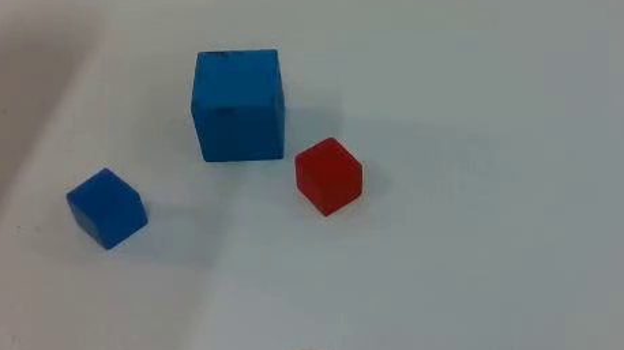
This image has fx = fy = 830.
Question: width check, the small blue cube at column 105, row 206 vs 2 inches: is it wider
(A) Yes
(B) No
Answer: B

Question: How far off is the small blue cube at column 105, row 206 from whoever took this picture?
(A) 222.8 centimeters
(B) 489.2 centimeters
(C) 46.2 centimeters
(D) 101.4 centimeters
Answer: C

